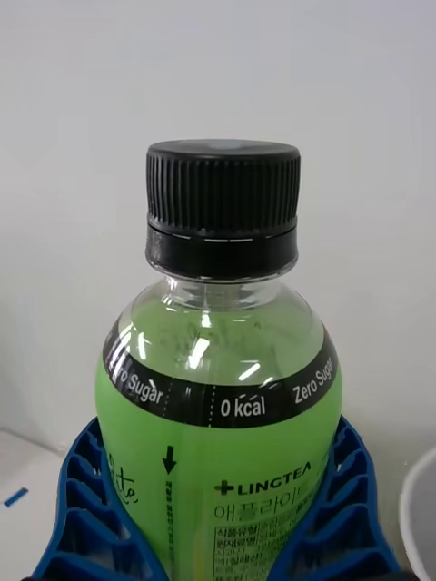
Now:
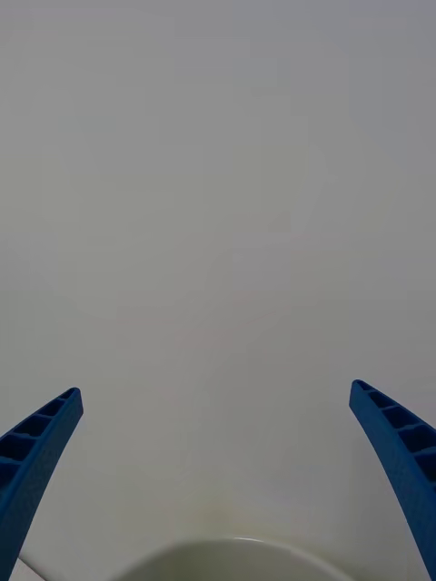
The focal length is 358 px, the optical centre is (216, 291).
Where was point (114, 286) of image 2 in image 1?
[129, 241]
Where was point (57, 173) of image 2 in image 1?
[81, 167]
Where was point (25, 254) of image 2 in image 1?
[61, 226]
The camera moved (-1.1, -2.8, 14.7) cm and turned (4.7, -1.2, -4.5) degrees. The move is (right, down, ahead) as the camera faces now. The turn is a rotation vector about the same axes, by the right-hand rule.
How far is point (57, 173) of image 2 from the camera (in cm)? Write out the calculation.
Same point in image 1: (81, 167)
Lens distortion: small
Without the rotation = (81, 167) rotated by (-4.7, 1.2, 4.5) degrees = (101, 190)
Shift in x = 101 − 57 = 44 px
Pixels from centre = 101 − 216 = -115 px
Depth = (focal length × move right − pixels from centre × move ahead) / shift = (358 × (-1.1) − (-115) × 14.7) / 44 = (-393.8 − (-1690.5)) / 44 = 1296.7 / 44 = 29.5 cm
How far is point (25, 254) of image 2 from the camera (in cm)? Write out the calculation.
Same point in image 1: (61, 226)
Lens distortion: small
Without the rotation = (61, 226) rotated by (-4.7, 1.2, 4.5) degrees = (76, 245)
Shift in x = 76 − 25 = 51 px
Pixels from centre = 76 − 216 = -140 px
Depth = (focal length × move right − pixels from centre × move ahead) / shift = (358 × (-1.1) − (-140) × 14.7) / 51 = (-393.8 − (-2058)) / 51 = 1664.2 / 51 = 32.6 cm
